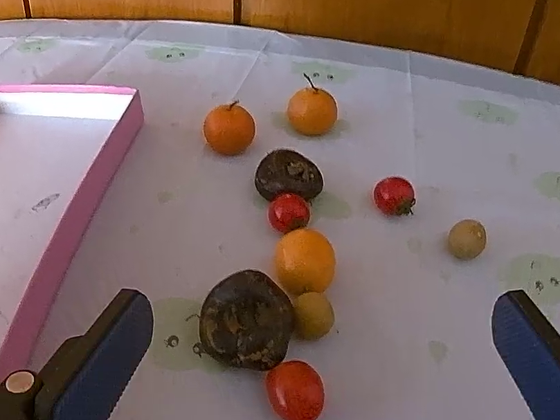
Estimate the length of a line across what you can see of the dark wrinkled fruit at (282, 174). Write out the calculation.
Actual size ≈ 4.6 cm
Endpoints: (254, 175), (321, 174)
Size in the image = √((321 − 254)² + (175 − 174)²) = 67 px
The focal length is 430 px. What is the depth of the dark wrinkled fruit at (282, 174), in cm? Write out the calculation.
Distance from the camera = focal length × actual size ÷ size in the image = 430 × 4.6 ÷ 67 = 29.5 cm
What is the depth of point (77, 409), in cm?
6.3
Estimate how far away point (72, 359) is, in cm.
7.0
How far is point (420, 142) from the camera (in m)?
0.368
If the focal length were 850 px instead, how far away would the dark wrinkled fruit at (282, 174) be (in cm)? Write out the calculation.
Distance from the camera = focal length × actual size ÷ size in the image = 850 × 4.6 ÷ 67 = 58.4 cm
